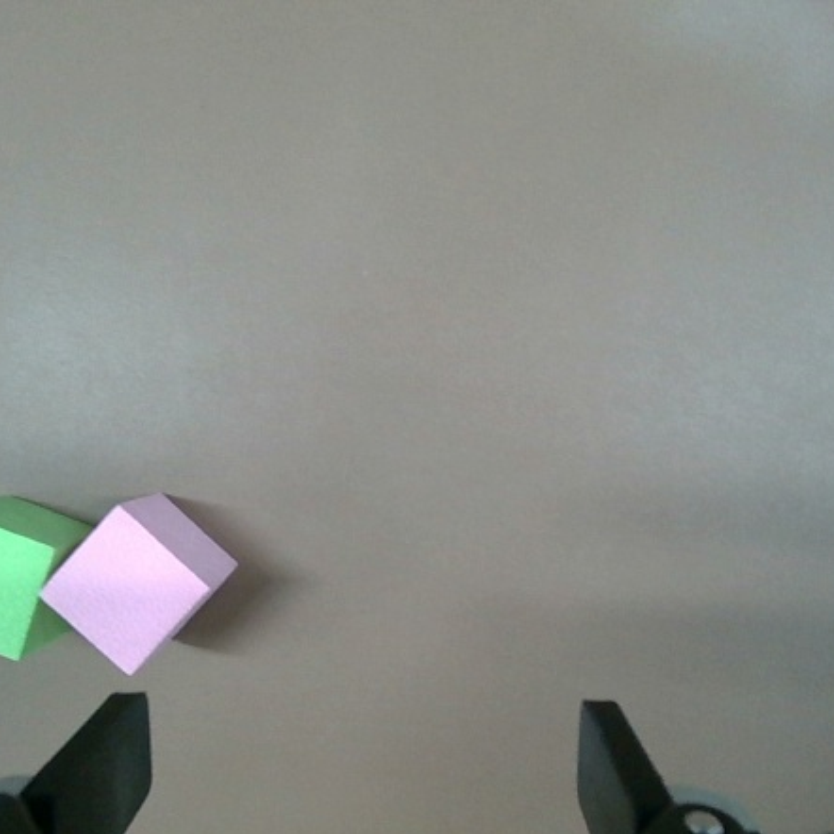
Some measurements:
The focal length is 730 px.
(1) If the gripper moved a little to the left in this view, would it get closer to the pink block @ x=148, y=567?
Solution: yes
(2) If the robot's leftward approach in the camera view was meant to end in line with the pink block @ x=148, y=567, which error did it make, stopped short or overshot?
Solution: stopped short
